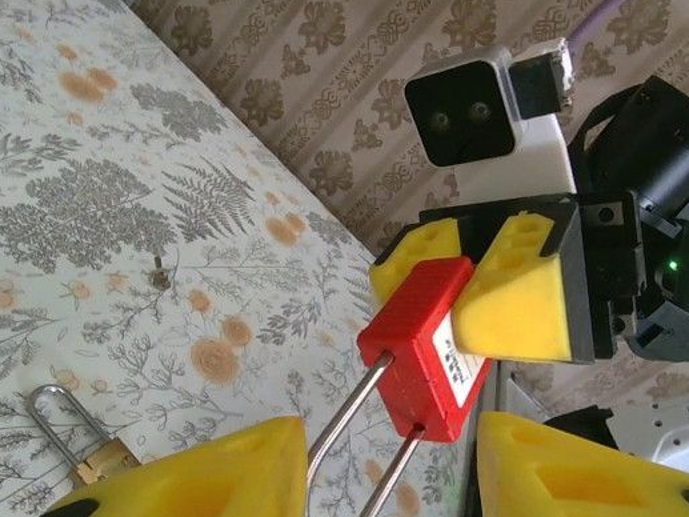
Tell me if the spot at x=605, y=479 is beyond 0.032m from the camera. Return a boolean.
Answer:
true
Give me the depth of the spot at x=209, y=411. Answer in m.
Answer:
0.365m
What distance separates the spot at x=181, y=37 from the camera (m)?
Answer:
0.751m
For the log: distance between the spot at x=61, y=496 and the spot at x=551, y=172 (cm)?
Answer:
28.4cm
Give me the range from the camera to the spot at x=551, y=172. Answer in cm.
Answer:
21.2cm
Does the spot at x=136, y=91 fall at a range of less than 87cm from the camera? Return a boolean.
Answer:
true
